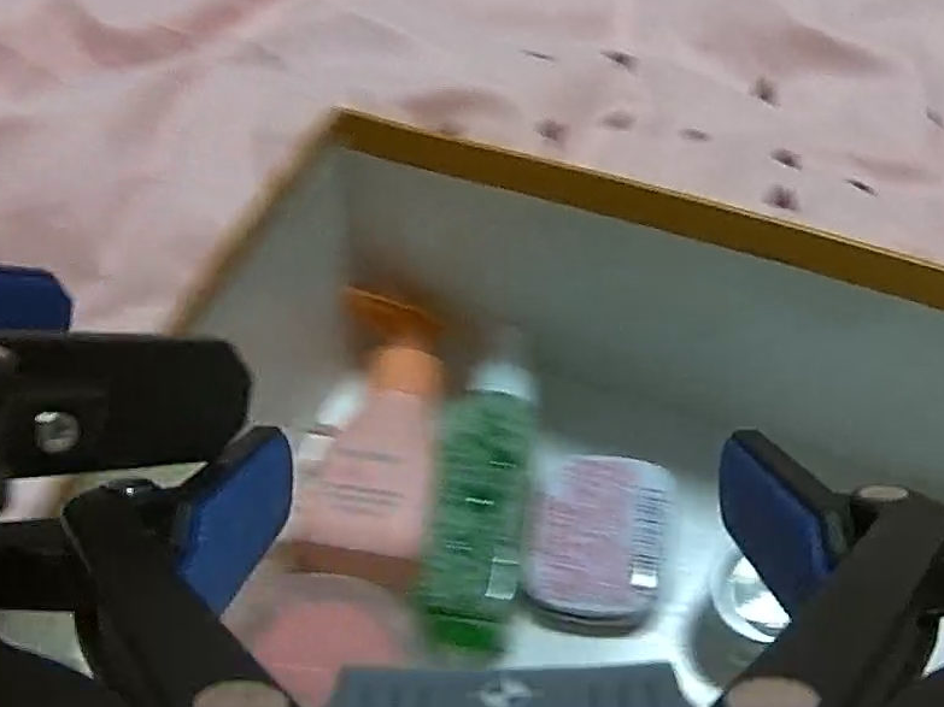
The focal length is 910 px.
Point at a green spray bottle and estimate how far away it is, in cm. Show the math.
Pixel: (481, 502)
Endpoints: (434, 492), (528, 507)
Size in the image = √((528 − 434)² + (507 − 492)²) = 95 px
Physical size ≈ 3.0 cm
Depth = focal length × physical size ÷ size in the image = 910 × 3.0 ÷ 95 = 28.7 cm
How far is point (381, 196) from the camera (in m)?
0.307
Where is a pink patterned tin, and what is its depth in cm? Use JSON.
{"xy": [602, 538], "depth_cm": 28.8}
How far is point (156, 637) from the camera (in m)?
0.063
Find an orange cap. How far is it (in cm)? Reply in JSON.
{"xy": [405, 366], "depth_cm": 32.1}
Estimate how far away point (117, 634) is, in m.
0.064
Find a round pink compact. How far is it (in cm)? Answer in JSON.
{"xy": [330, 623], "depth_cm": 24.3}
